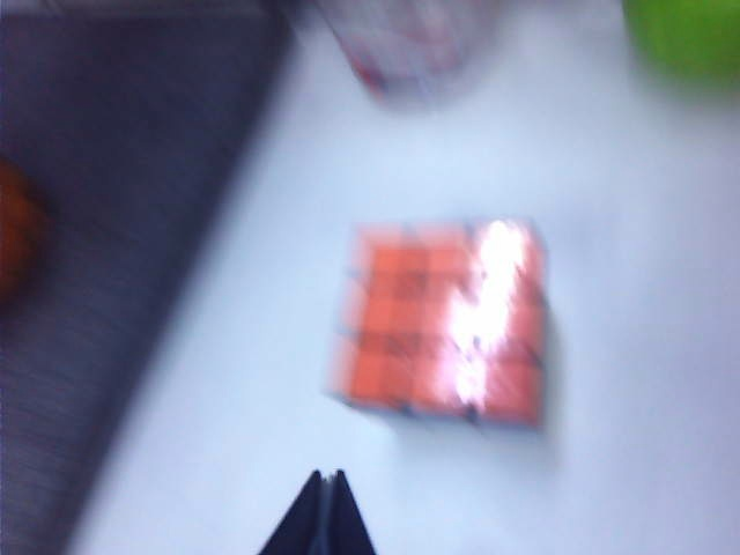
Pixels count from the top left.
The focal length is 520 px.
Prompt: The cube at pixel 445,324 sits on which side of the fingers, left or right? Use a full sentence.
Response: Relative to the gripper, the cube at pixel 445,324 is on the right.

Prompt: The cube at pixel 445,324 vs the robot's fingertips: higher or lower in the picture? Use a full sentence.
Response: The cube at pixel 445,324 is higher in the picture.

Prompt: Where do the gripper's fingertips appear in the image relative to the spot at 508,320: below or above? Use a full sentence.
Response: The gripper's fingertips appear below the spot at 508,320 in the image.

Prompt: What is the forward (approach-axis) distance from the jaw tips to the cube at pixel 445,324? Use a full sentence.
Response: The cube at pixel 445,324 lies ahead of the gripper tips, along the gripper axis, by 0.061m.

